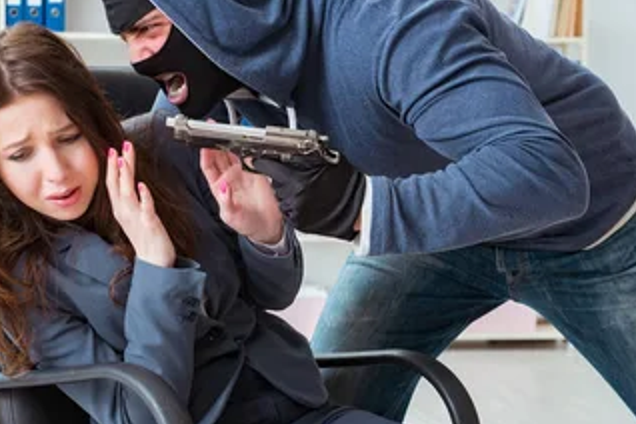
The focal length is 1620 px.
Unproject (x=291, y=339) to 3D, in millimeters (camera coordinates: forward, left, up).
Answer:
(2003, 33, -157)

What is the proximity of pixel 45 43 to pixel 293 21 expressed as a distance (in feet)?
1.24

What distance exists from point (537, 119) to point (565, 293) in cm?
52

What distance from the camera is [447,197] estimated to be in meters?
1.59

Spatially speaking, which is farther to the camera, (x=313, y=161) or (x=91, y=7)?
(x=91, y=7)

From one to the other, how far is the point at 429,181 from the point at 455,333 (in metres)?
0.65

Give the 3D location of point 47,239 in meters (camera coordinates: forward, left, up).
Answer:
(1.96, 0.33, -0.03)

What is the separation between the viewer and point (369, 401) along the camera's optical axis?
217cm

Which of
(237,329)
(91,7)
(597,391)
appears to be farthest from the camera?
(91,7)

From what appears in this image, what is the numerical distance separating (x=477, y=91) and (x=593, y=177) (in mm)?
441

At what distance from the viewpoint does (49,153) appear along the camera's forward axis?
1945 millimetres

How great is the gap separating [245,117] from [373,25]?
319 mm

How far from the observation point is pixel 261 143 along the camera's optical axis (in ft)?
5.30

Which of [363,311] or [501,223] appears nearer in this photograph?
[501,223]

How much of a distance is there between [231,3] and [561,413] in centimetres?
324

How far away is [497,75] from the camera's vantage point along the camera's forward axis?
1.63 metres

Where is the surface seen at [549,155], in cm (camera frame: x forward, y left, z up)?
(159, -23, 6)

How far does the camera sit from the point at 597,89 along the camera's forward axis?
2.02 metres

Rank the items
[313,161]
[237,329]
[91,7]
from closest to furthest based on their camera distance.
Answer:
1. [313,161]
2. [237,329]
3. [91,7]

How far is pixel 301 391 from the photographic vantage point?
6.42 feet

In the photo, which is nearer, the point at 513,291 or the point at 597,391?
the point at 513,291

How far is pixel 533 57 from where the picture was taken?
192 centimetres

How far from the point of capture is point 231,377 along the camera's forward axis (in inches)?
75.5
